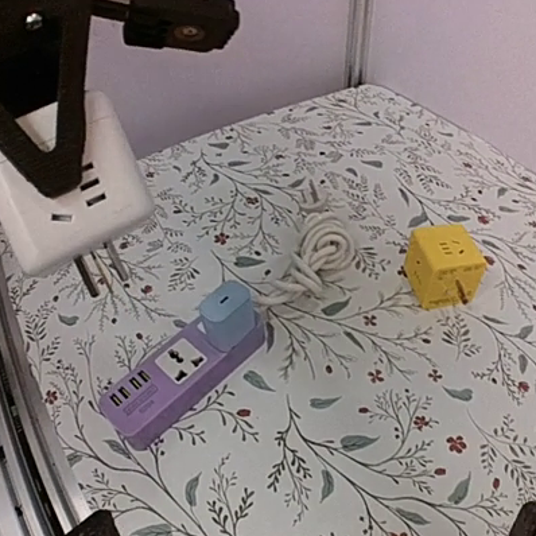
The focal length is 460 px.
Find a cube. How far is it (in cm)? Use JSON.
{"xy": [445, 264], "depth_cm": 41.1}
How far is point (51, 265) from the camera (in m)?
0.14
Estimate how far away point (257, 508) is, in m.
0.32
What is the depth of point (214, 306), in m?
0.36
